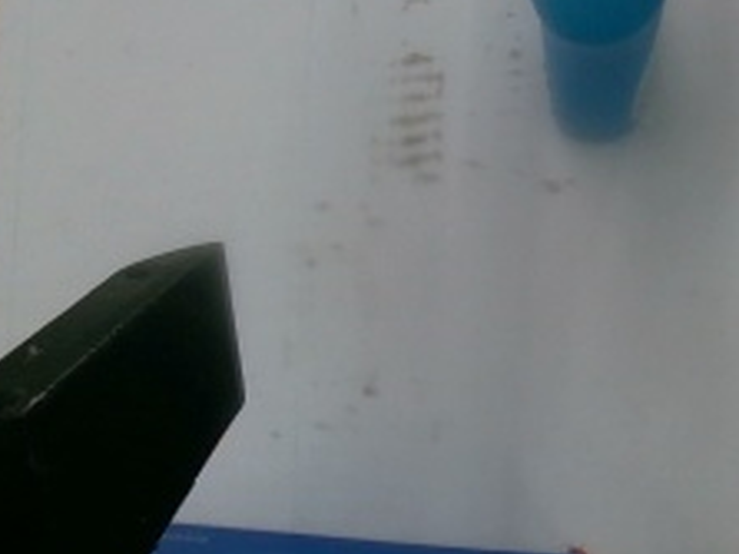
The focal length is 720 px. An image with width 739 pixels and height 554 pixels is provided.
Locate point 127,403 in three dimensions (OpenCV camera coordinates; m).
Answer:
(-0.024, 0.013, 0.079)

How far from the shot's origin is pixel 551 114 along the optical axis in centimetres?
36.9

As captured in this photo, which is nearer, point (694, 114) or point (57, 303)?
point (694, 114)

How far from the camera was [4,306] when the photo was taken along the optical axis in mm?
465

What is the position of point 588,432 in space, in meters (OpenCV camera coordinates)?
(0.111, 0.080, 0.356)

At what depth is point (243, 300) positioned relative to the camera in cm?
41.8

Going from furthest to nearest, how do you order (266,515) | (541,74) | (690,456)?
(266,515), (541,74), (690,456)

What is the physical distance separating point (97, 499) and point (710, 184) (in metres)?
0.341

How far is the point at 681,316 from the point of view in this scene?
345 millimetres

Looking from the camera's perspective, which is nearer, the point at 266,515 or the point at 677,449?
the point at 677,449

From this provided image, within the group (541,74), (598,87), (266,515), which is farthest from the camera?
(266,515)

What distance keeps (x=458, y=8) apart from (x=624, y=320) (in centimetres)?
19.1

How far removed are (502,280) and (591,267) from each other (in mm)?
47

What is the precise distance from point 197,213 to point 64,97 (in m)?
0.113

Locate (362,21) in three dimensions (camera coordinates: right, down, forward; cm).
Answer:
(-0.3, -14.3, 40.5)

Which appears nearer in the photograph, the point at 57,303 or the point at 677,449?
the point at 677,449

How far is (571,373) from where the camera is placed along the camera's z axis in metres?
0.360

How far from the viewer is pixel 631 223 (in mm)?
354

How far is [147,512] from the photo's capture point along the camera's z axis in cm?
8.4

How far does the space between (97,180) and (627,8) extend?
1.102 feet

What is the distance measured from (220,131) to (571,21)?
0.831ft

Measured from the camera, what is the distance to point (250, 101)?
423mm

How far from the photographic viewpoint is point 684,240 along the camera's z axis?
346 millimetres
